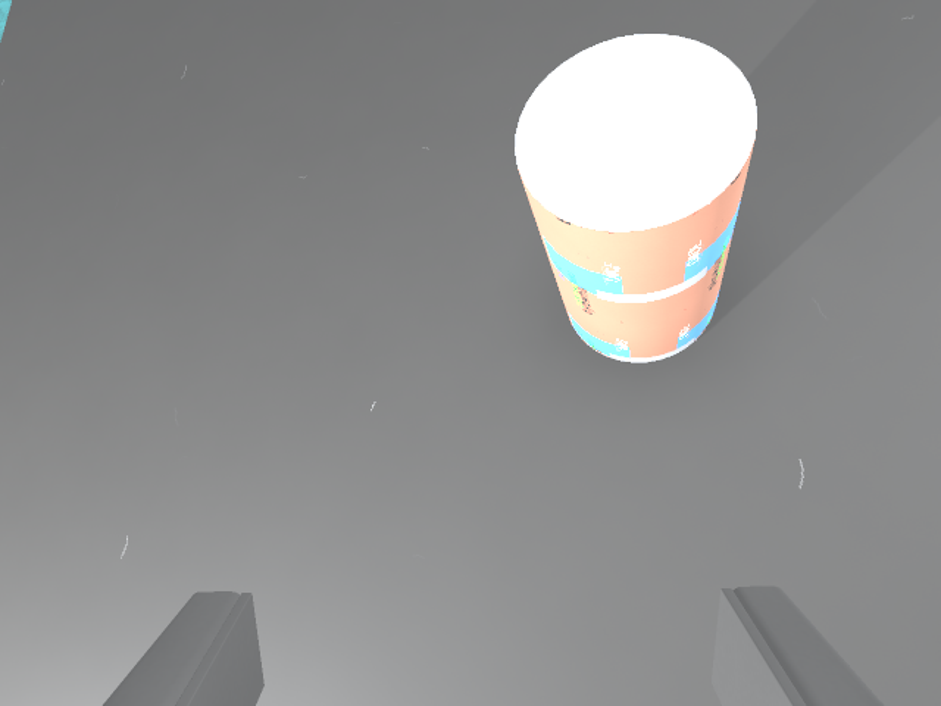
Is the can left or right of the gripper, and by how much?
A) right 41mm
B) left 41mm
A) right 41mm

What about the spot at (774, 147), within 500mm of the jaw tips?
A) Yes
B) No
A) Yes

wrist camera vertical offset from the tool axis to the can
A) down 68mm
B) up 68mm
B) up 68mm

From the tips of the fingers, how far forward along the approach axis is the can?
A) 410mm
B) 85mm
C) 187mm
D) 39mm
B) 85mm

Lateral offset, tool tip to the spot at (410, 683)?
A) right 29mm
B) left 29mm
B) left 29mm

